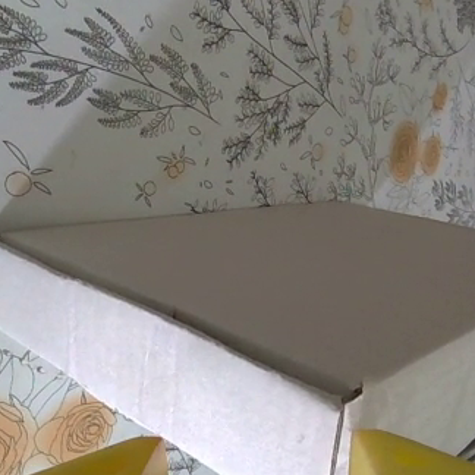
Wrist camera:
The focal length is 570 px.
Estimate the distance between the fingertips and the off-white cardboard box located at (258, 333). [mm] about 33 mm
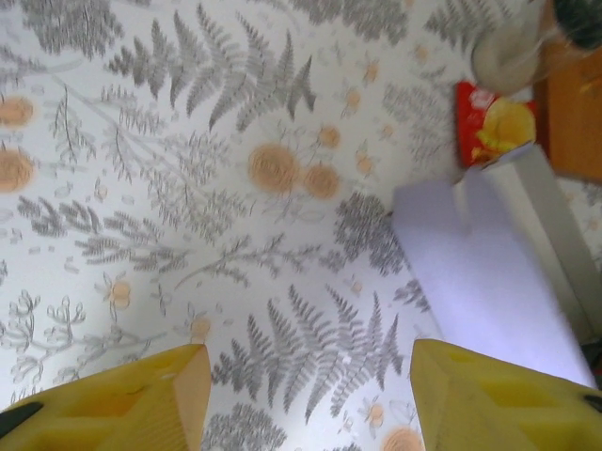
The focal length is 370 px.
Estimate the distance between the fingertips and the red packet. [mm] about 342 mm
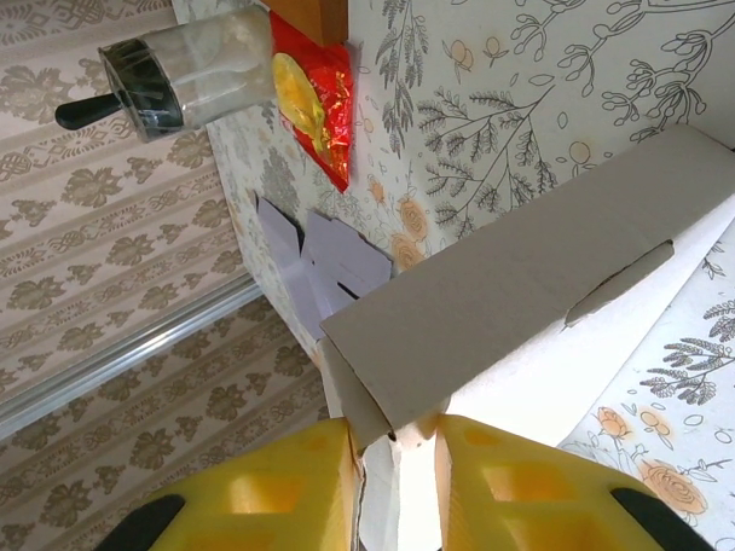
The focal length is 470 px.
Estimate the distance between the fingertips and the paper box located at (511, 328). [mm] about 32 mm
